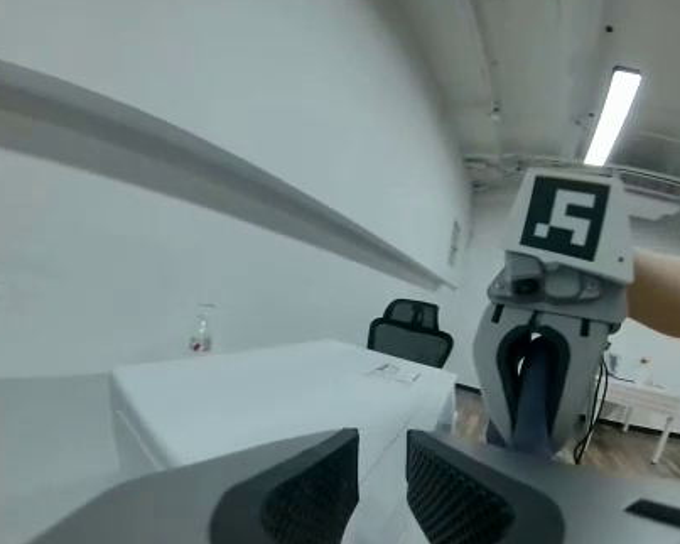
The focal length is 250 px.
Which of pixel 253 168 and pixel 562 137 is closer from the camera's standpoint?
pixel 253 168

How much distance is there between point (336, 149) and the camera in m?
1.175

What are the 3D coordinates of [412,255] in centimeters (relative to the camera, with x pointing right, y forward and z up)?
(56.2, 194.9, 13.5)

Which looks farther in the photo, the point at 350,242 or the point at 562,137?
the point at 562,137

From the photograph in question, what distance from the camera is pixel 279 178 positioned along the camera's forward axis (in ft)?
3.136

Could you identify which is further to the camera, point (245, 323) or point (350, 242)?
point (350, 242)

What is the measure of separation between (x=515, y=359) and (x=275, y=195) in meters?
1.132

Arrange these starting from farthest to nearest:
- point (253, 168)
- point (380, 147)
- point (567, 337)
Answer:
point (380, 147) > point (253, 168) > point (567, 337)

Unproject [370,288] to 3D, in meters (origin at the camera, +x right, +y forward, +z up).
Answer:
(0.211, 1.782, -0.110)

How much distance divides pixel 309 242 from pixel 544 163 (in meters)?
2.980

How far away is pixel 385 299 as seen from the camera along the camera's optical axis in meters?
1.963

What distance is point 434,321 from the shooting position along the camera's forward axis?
4.322ft

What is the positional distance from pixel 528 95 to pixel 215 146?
267.8 centimetres

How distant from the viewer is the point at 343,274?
5.068ft

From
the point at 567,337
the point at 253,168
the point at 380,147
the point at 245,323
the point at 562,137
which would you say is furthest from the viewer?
the point at 562,137

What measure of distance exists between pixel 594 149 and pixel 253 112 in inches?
106.99

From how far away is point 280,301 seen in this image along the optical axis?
1.199m

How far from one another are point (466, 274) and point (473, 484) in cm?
381.8

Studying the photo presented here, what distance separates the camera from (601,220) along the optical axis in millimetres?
101

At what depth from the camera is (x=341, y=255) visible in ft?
4.979

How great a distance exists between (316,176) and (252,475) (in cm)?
114.2

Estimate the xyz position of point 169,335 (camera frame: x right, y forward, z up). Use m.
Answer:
(-0.603, 0.816, -0.200)

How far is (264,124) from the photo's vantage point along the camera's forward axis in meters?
0.875
